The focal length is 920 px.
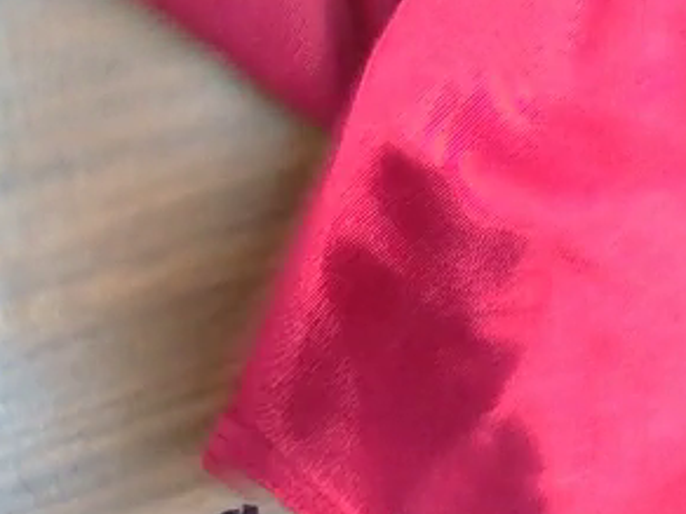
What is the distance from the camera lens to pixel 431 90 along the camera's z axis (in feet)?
0.544

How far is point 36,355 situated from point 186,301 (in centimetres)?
2.8

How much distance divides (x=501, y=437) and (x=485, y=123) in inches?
2.51

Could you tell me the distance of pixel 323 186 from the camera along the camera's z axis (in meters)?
0.165

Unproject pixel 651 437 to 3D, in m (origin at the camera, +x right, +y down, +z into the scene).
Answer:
(0.069, 0.040, 0.197)

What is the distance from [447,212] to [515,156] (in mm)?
16

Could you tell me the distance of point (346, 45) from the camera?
162 millimetres

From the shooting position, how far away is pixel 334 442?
177mm

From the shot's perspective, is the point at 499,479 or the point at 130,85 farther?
the point at 499,479

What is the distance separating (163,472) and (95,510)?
15 mm

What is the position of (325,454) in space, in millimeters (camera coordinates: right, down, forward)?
(-3, 39, 178)

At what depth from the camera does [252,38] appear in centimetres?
15.7

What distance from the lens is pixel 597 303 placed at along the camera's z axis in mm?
185

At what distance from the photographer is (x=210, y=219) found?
0.167 meters

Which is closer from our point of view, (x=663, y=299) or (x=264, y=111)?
(x=264, y=111)

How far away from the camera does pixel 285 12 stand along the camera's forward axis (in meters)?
0.156

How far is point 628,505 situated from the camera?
0.200m

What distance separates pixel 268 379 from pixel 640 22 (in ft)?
0.310

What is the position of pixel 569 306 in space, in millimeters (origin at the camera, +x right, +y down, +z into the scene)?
(46, 10, 183)
